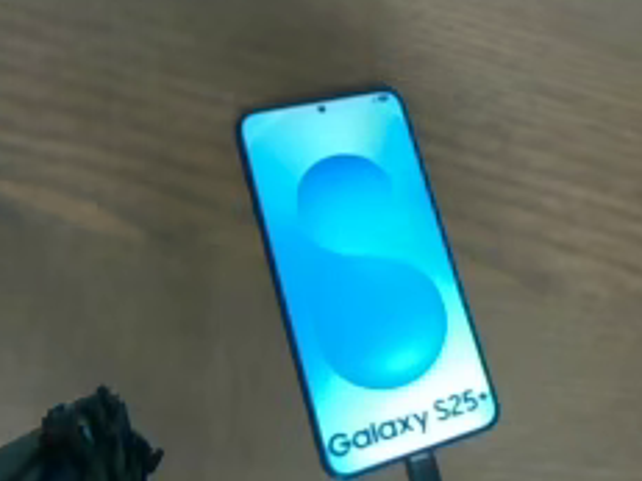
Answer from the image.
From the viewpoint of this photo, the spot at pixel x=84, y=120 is 15.6 inches away.
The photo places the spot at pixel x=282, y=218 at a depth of 15.3 inches.
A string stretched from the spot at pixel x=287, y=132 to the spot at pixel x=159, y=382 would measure 4.4 inches.
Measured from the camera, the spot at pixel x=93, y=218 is 15.2 inches away.
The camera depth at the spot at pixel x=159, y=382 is 14.7 inches.
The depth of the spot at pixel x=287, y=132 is 15.7 inches.
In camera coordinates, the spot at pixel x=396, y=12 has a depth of 17.2 inches.
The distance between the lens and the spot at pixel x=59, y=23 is 16.0 inches.
